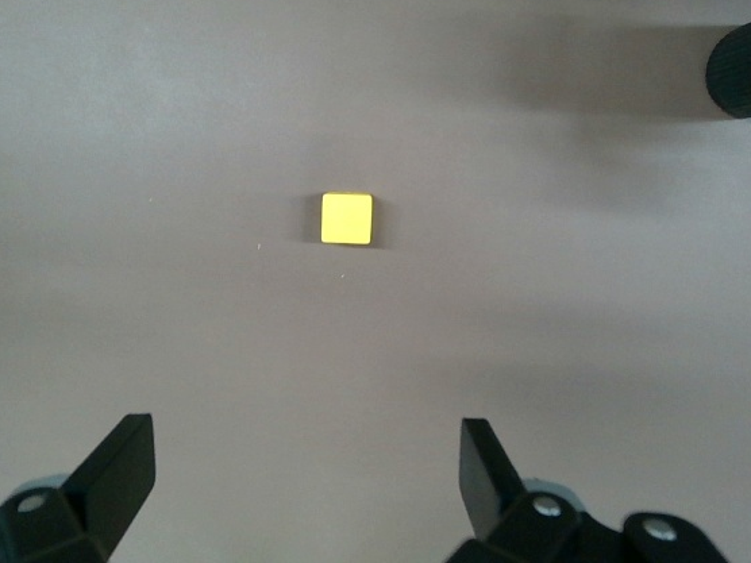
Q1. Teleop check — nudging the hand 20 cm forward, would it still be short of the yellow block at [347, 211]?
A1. yes

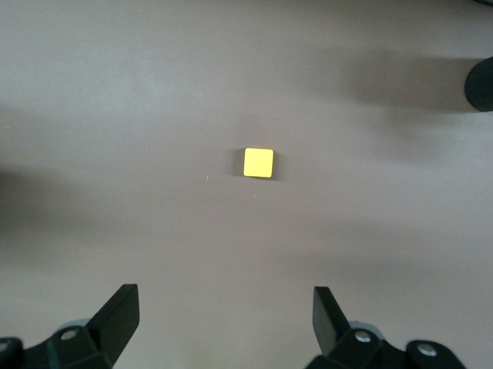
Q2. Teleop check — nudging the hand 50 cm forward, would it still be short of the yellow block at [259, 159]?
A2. no

